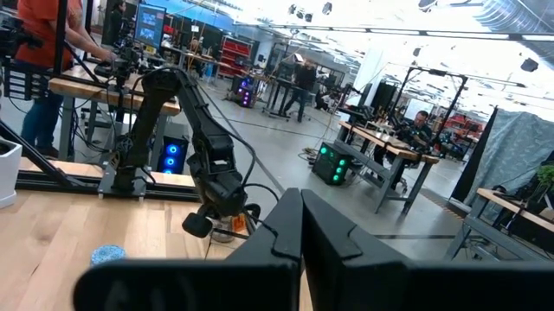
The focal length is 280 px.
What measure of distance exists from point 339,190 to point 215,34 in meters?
3.750

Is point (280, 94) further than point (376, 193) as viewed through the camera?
Yes

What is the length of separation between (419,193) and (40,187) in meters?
5.032

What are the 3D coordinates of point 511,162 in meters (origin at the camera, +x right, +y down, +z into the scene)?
(2.717, 0.085, 3.230)

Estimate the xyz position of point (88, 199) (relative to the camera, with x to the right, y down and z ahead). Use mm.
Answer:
(-508, 121, 756)

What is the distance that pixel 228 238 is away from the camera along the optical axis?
785 mm

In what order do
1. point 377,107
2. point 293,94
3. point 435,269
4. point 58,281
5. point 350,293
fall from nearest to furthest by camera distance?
1. point 435,269
2. point 350,293
3. point 58,281
4. point 377,107
5. point 293,94

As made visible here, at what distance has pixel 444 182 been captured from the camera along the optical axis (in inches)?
195.90

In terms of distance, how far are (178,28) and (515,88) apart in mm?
5712

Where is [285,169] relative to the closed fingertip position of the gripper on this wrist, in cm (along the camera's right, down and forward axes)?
(10.8, 17.5, 373.3)

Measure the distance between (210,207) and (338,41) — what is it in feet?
18.327

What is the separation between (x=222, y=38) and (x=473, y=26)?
4.150m

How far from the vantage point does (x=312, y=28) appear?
558.8cm

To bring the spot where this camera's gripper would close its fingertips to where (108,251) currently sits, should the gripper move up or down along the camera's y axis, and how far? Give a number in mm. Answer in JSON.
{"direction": "down", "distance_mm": 178}

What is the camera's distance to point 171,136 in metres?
2.377

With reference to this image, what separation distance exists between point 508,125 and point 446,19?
203.0 centimetres

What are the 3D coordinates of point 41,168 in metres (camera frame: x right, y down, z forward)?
(-0.599, 0.034, 0.712)

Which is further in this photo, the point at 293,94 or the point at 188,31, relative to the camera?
the point at 293,94

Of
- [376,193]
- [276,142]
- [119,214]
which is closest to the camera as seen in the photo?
[119,214]

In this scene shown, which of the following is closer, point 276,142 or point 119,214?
point 119,214

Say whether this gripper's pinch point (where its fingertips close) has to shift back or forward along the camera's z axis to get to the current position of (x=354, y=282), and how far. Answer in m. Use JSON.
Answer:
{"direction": "back", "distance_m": 0.054}

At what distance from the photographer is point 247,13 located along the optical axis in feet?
17.921

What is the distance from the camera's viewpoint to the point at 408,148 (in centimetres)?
291.1

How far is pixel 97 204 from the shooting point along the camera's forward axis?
2.458 feet

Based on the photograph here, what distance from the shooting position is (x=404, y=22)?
4.779 meters

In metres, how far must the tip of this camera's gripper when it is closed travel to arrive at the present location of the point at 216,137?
0.492

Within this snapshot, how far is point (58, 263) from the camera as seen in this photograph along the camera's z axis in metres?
0.553
